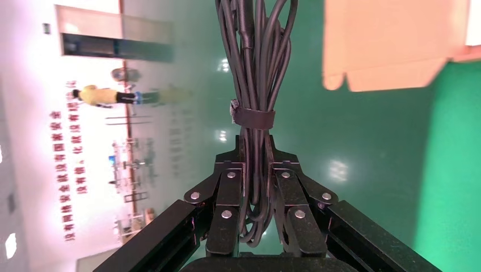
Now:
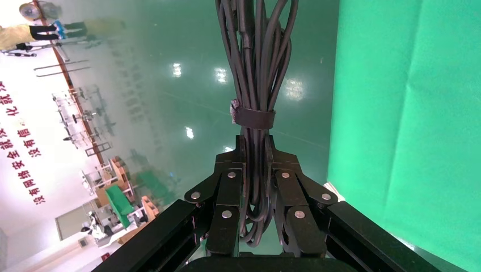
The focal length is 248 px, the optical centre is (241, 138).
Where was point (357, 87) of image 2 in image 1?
[442, 198]
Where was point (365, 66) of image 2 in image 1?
[452, 180]
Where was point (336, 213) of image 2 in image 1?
on the gripper
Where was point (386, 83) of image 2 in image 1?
out of view
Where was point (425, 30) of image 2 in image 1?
out of view
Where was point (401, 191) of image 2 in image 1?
out of view
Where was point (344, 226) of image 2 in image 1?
on the gripper
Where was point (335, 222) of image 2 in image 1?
on the gripper
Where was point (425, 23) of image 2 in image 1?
out of view
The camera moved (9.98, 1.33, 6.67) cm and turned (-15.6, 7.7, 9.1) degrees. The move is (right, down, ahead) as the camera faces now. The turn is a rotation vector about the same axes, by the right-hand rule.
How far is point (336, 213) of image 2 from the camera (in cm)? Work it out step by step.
Same point in image 1: it moves with the camera, so can't triangulate
Depth: about 9.9 cm
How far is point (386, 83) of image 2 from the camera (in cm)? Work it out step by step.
Same point in image 1: out of view, so can't triangulate
Depth: about 37.4 cm
